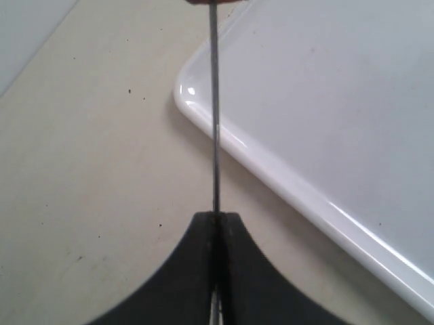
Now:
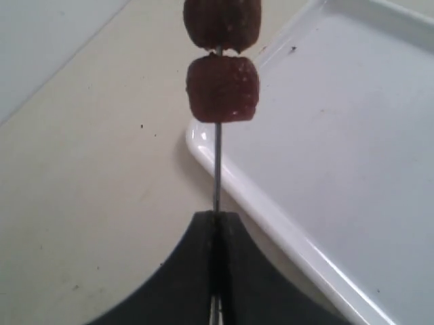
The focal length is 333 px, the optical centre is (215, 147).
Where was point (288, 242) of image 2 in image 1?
[287, 186]
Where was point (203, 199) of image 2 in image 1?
[198, 157]
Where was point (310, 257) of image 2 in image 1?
[311, 199]
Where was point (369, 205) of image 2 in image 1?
[370, 139]
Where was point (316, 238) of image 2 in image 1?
[316, 180]
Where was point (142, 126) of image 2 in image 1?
[129, 91]
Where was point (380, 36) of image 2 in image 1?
out of view
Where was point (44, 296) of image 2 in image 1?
[48, 270]
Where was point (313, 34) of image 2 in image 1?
out of view
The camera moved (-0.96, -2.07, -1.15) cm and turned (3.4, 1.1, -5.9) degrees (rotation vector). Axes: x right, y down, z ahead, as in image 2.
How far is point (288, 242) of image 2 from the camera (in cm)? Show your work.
In image 1: (287, 186)
Lens distortion: small
Without the rotation = (287, 186) rotated by (-3.4, -1.1, 5.9) degrees = (276, 213)
Parallax in y = 213 − 242 = -29 px
Pixels from centre = 213 − 147 = 66 px
Depth = (focal length × move down − pixels from centre × move ahead) ÷ parallax = (333 × (-2.07) − 66 × (-1.15)) ÷ (-29) = (-689.31 − (-75.9)) ÷ (-29) = -613.41 ÷ (-29) = 21.2 cm
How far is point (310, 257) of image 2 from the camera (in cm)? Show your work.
In image 1: (311, 199)
Lens distortion: small
Without the rotation = (311, 199) rotated by (-3.4, -1.1, 5.9) degrees = (298, 228)
Parallax in y = 228 − 257 = -29 px
Pixels from centre = 228 − 147 = 81 px
Depth = (focal length × move down − pixels from centre × move ahead) ÷ parallax = (333 × (-2.07) − 81 × (-1.15)) ÷ (-29) = (-689.31 − (-93.15)) ÷ (-29) = -596.16 ÷ (-29) = 20.6 cm
